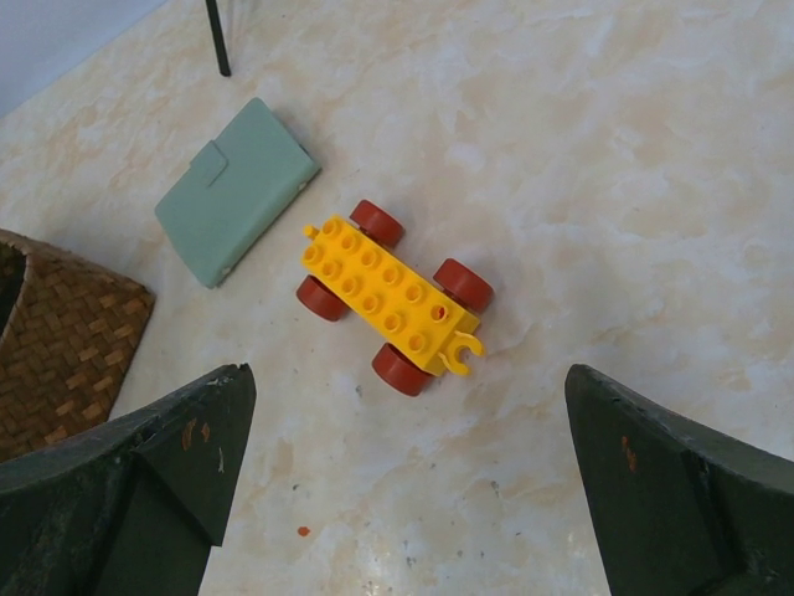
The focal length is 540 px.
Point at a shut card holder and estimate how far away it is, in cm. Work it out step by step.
Pixel: (235, 188)
Edges: (178, 253), (287, 129)
Span in pixels = √((287 - 178)² + (253 - 129)²) = 165 px
Real span ≈ 10.5 cm
Distance = focal length · real span / span in pixels = 540 · 10.5 / 165 = 34.4 cm
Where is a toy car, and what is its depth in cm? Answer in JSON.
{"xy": [396, 296], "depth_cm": 24.6}
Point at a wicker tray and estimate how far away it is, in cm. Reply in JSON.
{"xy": [53, 323], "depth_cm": 31.4}
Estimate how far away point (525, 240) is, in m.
0.256
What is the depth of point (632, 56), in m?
0.257
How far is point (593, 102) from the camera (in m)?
0.260
